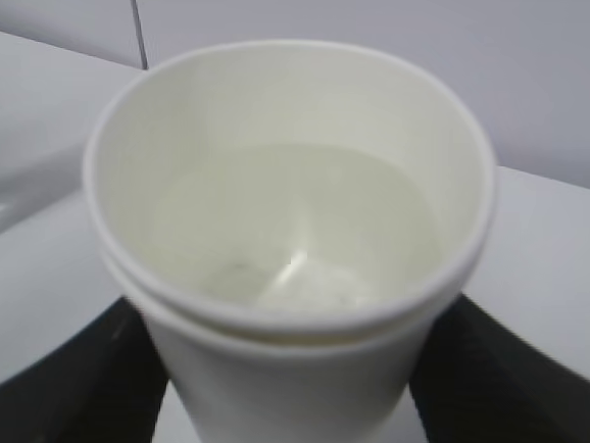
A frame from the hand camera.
From where this photo was taken, how far away is the spot at pixel x=69, y=359 (centimeters)? Round it. Leave out the unit.
8

between the spot at pixel x=53, y=93 and the spot at pixel x=38, y=390 which is further from camera
spot at pixel x=53, y=93

I want to know how far the spot at pixel x=500, y=246 is from the camera. In centimeters, please. Round it. Leave out the unit.
26

Length of the straight line joining the spot at pixel x=19, y=440 and the spot at pixel x=22, y=274 (centimeters)? Round it. Leave out the unit.
22

Quick one: depth of the spot at pixel x=19, y=440 (centimeters)? Round it. Leave out the unit.
6

